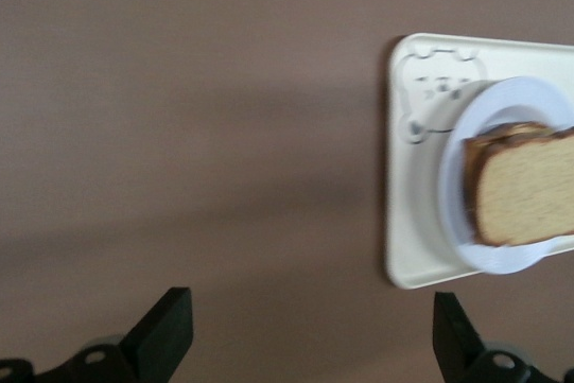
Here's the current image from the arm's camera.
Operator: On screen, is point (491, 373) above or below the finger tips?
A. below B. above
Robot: A
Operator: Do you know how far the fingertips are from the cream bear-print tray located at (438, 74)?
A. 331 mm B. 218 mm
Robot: A
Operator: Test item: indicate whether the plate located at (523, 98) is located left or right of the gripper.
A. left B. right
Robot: B
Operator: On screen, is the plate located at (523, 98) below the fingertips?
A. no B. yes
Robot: A
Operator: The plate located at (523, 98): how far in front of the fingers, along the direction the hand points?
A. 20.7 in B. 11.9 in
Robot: B
